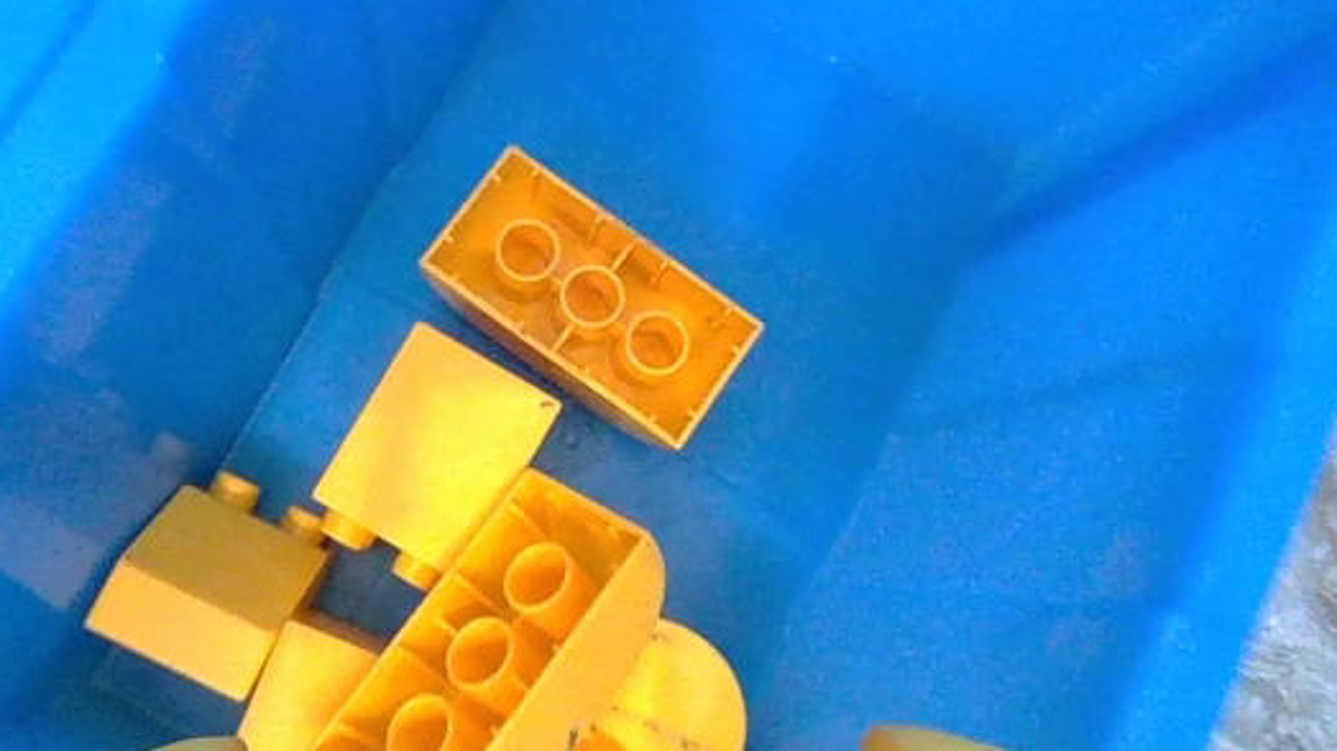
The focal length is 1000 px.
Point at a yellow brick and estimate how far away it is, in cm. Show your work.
Location: (200, 596)
Edges: (168, 668), (245, 515)
Apparent size = √((245 - 168)² + (668 - 515)²) = 171 px
Real size ≈ 3.2 cm
Distance = focal length × real size / apparent size = 1000 × 3.2 / 171 = 18.7 cm
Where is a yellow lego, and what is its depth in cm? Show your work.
Location: (535, 264)
Edges: (462, 211), (717, 394)
Apparent size = √((717 - 462)² + (394 - 211)²) = 314 px
Real size ≈ 6.4 cm
Distance = focal length × real size / apparent size = 1000 × 6.4 / 314 = 20.4 cm
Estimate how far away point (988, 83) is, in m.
0.213
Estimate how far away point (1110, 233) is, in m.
0.174
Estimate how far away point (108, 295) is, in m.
0.129
